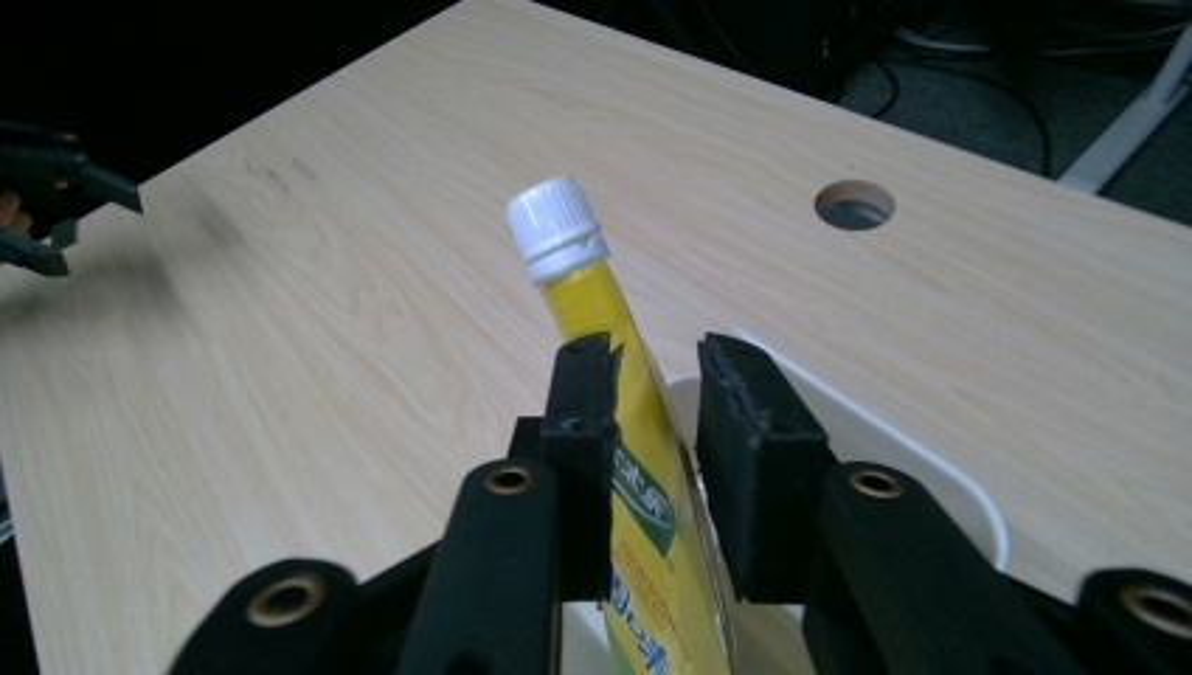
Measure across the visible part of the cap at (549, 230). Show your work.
Physical span ≈ 1.7 cm
Endpoints: (517, 243), (590, 214)
Span in pixels = sqrt((590 - 517)^2 + (243 - 214)^2) = 79 px
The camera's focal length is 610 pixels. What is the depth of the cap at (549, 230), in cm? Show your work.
Depth = focal length * physical span / span in pixels = 610 * 1.7 / 79 = 13.1 cm
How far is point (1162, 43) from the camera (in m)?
1.421
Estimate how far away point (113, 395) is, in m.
0.427
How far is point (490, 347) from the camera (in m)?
0.383
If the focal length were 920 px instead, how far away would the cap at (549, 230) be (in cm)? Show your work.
Depth = focal length * physical span / span in pixels = 920 * 1.7 / 79 = 19.8 cm
